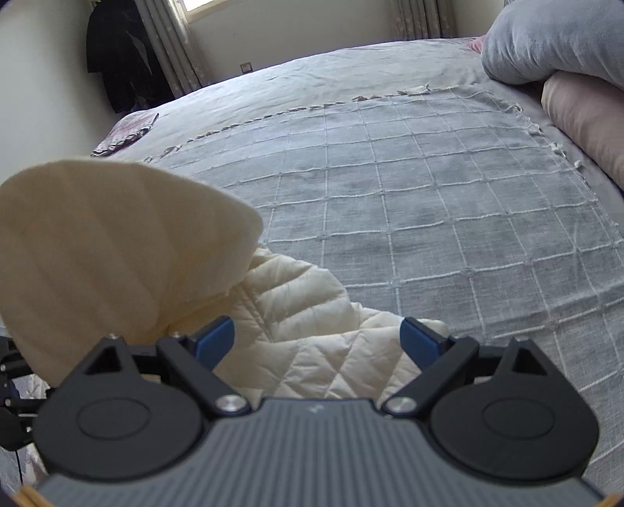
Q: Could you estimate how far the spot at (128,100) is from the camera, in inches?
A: The depth is 66.3in.
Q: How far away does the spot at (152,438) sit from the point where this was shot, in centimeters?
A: Looks like 4.1cm.
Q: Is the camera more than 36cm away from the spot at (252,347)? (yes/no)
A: No
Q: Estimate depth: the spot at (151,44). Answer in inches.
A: Maybe 59.2in.
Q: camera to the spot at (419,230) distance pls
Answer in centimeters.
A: 30.5cm.
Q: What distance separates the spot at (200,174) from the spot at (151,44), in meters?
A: About 2.021m apart.
